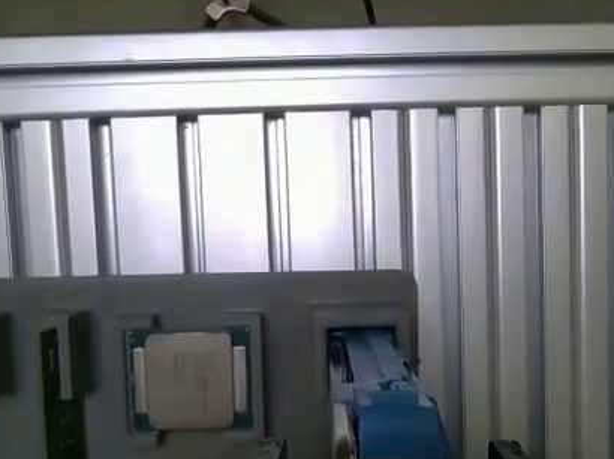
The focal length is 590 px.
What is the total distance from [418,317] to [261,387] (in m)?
0.077

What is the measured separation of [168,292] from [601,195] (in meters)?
0.199

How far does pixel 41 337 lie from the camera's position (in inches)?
9.25

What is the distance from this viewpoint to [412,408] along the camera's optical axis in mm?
123

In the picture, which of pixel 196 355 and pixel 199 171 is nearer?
pixel 196 355

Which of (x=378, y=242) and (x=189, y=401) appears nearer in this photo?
(x=189, y=401)

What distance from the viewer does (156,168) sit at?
26.8cm

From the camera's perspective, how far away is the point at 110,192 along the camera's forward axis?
0.270 meters

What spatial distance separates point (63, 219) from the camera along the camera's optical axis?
269 millimetres

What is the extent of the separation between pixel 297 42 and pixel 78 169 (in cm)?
11.0

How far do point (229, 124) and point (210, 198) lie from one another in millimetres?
33

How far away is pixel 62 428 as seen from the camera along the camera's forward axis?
24.5cm

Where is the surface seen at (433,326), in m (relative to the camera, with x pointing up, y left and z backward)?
(-0.044, -0.058, -0.265)

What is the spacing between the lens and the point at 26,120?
26.9 cm

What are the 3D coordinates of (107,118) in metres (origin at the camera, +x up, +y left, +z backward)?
(0.048, 0.087, -0.270)

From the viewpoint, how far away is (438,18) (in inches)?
38.50

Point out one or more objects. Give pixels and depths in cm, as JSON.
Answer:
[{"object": "grey holder", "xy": [280, 299], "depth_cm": 25.6}, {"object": "square chip", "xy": [187, 377], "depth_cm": 24.5}]

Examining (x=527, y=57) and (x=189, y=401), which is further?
(x=527, y=57)
